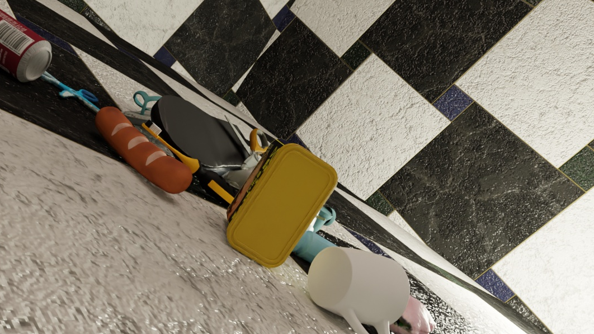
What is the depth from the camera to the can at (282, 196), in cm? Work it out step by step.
Opposite edges: (311, 152), (243, 254)
True size across the view ≈ 14.7 cm
Size in the image = √((311 - 243)² + (254 - 152)²) = 123 px
Focal length ≈ 510 px
Depth = focal length · true size / size in the image = 510 · 14.7 / 123 = 61.0 cm
